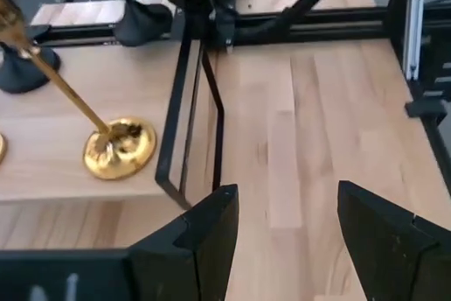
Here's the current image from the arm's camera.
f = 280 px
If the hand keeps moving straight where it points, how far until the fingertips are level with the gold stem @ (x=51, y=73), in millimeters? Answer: 90 mm
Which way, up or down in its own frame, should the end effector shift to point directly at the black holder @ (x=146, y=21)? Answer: up
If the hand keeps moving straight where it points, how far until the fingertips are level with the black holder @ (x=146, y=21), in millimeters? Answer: 245 mm
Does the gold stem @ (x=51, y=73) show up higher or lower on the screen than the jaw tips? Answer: higher
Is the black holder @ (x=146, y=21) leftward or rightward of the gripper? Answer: left
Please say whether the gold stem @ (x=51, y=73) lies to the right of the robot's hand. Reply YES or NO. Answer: NO
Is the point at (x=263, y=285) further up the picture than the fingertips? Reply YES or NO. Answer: NO
